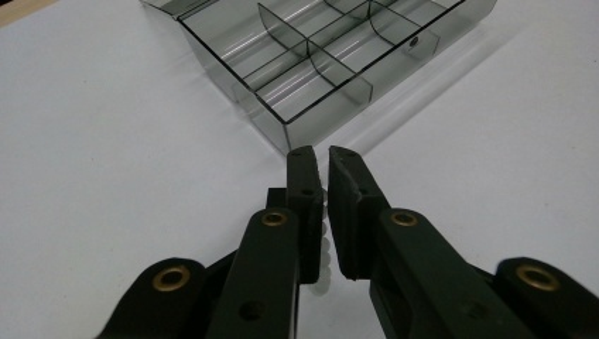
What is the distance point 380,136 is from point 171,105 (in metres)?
0.151

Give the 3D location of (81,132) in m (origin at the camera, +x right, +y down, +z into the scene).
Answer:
(-0.159, -0.028, 0.222)

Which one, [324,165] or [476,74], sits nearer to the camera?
[324,165]

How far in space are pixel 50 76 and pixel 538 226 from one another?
1.193ft

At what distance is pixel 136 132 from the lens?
0.216m

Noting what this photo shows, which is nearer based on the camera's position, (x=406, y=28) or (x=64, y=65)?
(x=406, y=28)

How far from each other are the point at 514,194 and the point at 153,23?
31.0 cm

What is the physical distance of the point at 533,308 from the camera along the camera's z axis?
0.175 ft

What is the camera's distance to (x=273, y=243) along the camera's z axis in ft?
0.218

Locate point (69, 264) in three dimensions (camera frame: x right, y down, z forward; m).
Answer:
(-0.132, 0.054, 0.174)

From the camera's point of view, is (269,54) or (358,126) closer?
(358,126)

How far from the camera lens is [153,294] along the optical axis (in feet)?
0.183

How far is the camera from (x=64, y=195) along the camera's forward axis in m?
0.197

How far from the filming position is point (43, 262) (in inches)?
6.95

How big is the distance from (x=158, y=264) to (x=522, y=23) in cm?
28.2

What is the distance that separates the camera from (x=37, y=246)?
18.2cm

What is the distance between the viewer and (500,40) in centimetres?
21.9

